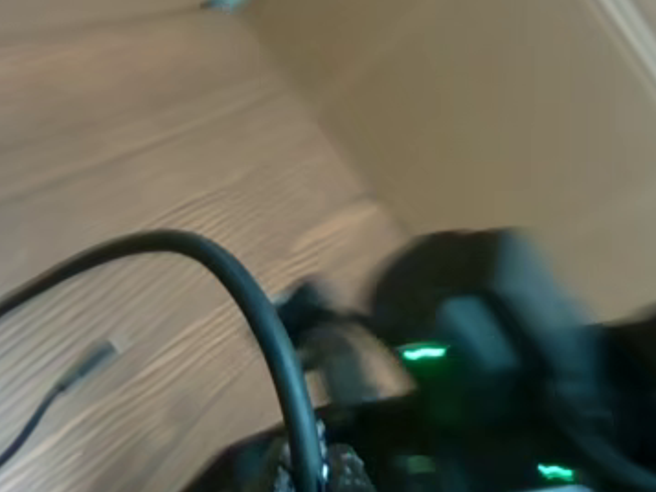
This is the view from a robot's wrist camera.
[INFO] the point at 236,48 z-depth: 93.6 centimetres
[INFO] depth at the point at 81,447: 51.0 centimetres
[INFO] the point at 125,410 range from camera: 55.2 centimetres
[INFO] the point at 245,133 → the point at 513,138 length: 38.4 centimetres
[INFO] which farther the point at 570,377 vs the point at 248,129: the point at 248,129
[INFO] the point at 513,138 camera depth: 86.0 centimetres
[INFO] line length the point at 236,48 to the point at 125,410: 60.2 centimetres
[INFO] the point at 245,133 camera range: 85.8 centimetres
